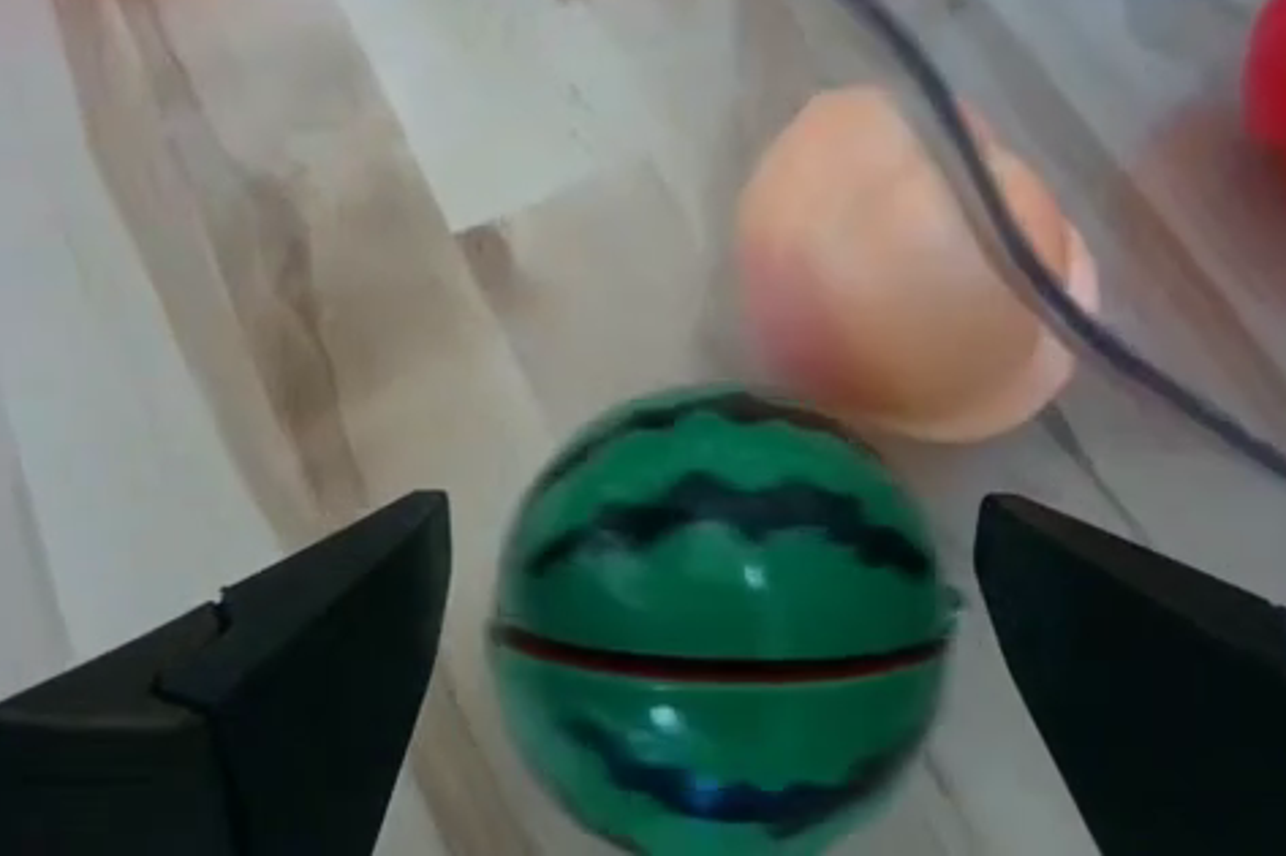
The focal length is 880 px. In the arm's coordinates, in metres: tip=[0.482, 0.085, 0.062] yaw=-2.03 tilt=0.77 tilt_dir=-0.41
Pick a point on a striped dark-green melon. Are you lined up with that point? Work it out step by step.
Striped dark-green melon: pixel (710, 612)
Where the gripper would land if it went straight down: (719, 528)
Gap right in the picture ≈ -0.002 m
Gap up in the picture ≈ -0.012 m
Picture right, in the arm's axes = (cos(yaw), sin(yaw)) = (cos(-2.03), sin(-2.03)) = (-0.443, -0.896)
Picture up, in the arm's axes = (-sin(yaw), cos(yaw)) = (0.896, -0.443)
Move = gap right · picture right + gap up · picture up = -0.002 · (-0.443, -0.896) + (-0.012) · (0.896, -0.443) = (-0.010, 0.007) m
Goal = tip + move = (0.482, 0.085) + (-0.010, 0.007) = (0.472, 0.092) m
Length of the move = √((-0.010)² + 0.007²) = 0.012 m
Lined up (within 0.02 m)? 0.012 < 0.02, so yes
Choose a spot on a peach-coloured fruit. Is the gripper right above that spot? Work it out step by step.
Peach-coloured fruit: pixel (904, 259)
Where the gripper would land if it went straight down: (719, 528)
Gap right in the picture ≈ 0.028 m
Gap up in the picture ≈ 0.040 m
Picture right, in the arm's axes = (cos(yaw), sin(yaw)) = (cos(-2.03), sin(-2.03)) = (-0.443, -0.896)
Picture up, in the arm's axes = (-sin(yaw), cos(yaw)) = (0.896, -0.443)
Move = gap right · picture right + gap up · picture up = 0.028 · (-0.443, -0.896) + 0.040 · (0.896, -0.443) = (0.023, -0.043) m
Goal = tip + move = (0.482, 0.085) + (0.023, -0.043) = (0.505, 0.042) m
Length of the move = √(0.023² + (-0.043)²) = 0.049 m
Lined up (within 0.02 m)? 0.049 ≥ 0.02, so no
